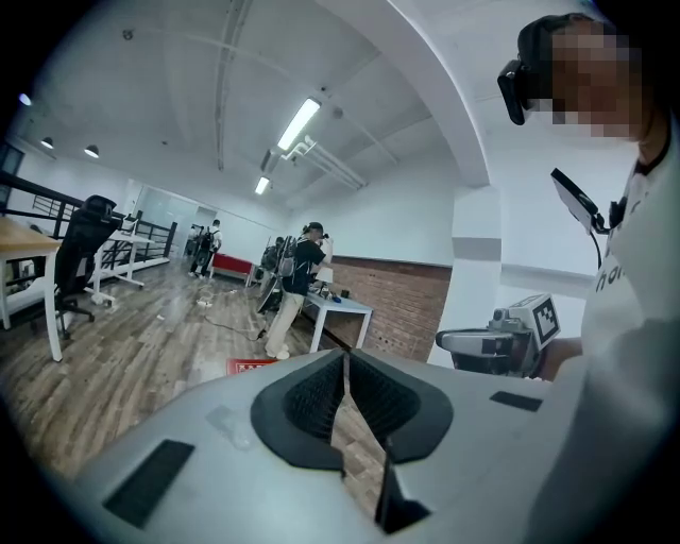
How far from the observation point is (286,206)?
17.841 feet

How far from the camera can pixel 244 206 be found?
4.68 meters

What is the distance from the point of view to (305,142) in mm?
2031

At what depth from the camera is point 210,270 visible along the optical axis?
3.82m

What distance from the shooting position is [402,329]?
1747 mm

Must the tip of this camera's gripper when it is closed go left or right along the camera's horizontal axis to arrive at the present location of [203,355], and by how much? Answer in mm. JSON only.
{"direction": "left", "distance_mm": 1314}

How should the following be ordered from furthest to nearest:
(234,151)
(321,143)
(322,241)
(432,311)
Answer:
(234,151), (321,143), (322,241), (432,311)

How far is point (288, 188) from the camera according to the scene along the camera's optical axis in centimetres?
421.2

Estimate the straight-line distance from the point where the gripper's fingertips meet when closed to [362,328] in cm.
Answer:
213.1

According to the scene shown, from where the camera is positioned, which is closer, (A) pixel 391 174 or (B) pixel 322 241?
(B) pixel 322 241

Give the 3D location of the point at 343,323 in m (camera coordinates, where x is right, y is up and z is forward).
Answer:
(-0.025, -0.826, 2.510)

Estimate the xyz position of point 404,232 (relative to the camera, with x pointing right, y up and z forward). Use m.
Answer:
(0.737, 0.501, 1.918)

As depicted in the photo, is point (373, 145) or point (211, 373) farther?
point (373, 145)

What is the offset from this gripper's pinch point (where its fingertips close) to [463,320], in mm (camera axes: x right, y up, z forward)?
(995, -356, 1046)

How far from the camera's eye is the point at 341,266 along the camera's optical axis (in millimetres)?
2892

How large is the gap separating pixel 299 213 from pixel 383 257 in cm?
392.7

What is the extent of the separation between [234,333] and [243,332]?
14.2cm

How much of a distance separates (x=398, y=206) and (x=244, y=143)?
3.70 metres

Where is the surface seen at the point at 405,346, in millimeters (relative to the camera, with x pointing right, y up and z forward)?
(677, -846, 1662)

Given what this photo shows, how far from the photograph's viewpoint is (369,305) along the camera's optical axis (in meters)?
2.21

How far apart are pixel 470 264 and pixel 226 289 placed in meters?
4.59

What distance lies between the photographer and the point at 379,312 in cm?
204.8

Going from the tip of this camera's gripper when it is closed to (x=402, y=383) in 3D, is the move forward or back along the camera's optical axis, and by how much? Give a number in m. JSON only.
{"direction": "back", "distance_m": 0.048}

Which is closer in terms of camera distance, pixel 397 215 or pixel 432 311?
pixel 432 311

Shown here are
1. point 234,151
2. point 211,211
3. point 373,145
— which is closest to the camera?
point 373,145

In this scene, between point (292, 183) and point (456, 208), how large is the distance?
4000 millimetres

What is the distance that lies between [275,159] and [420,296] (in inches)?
127.71
